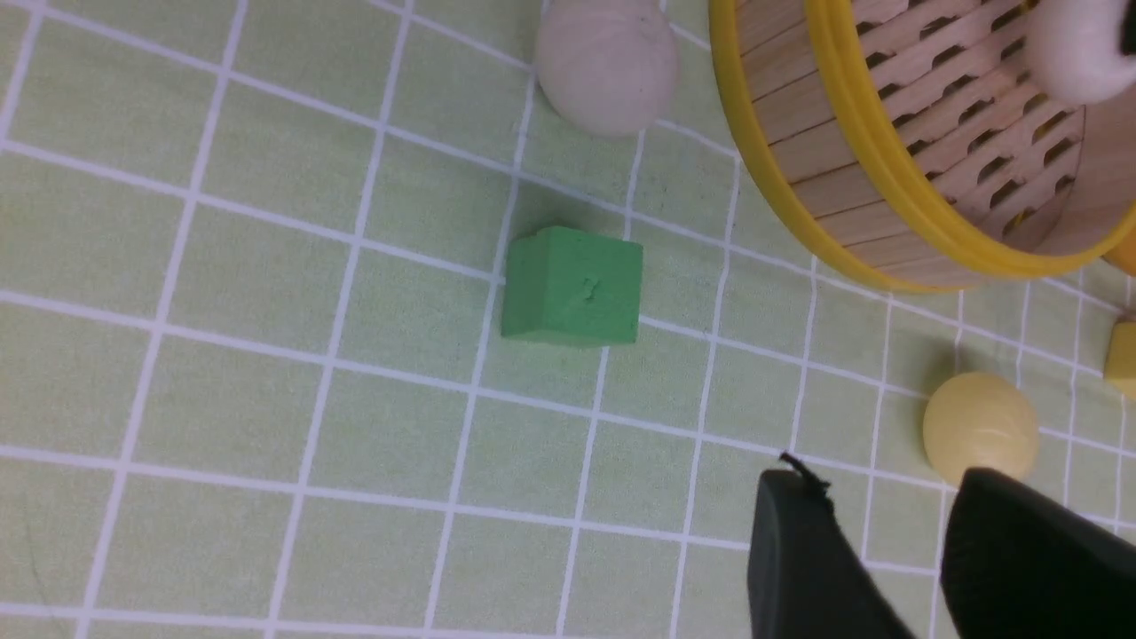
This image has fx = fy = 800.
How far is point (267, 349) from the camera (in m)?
0.244
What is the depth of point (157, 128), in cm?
23.4
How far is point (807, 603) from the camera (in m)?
0.078
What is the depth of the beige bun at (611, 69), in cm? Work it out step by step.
True size ≈ 5.0 cm
Edge pixels: (535, 69), (677, 69)
Size in the image = 677 - 535 = 142 px
Distance = focal length * true size / size in the image = 800 * 5.0 / 142 = 28.2 cm
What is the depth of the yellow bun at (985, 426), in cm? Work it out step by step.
True size ≈ 4.9 cm
Edge pixels: (921, 434), (1037, 420)
Size in the image = sqrt((1037 - 921)^2 + (434 - 420)^2) = 117 px
Distance = focal length * true size / size in the image = 800 * 4.9 / 117 = 33.5 cm
